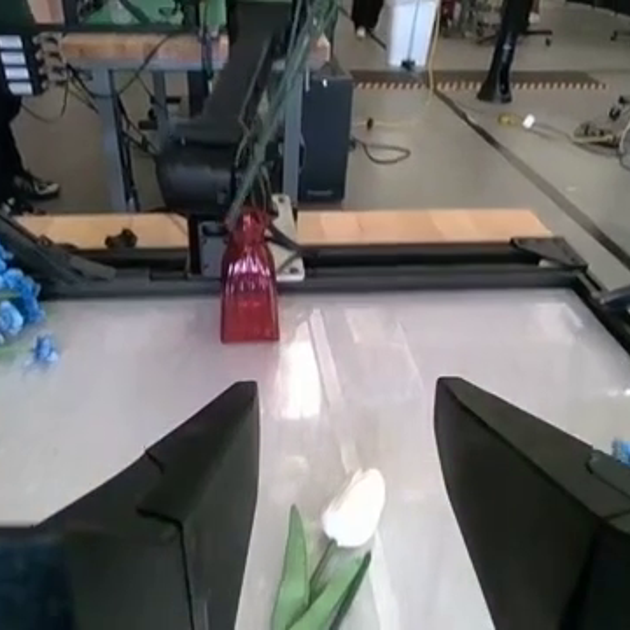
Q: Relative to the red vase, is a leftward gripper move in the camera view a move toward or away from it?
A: toward
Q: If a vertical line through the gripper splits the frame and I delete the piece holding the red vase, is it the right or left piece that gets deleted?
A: left
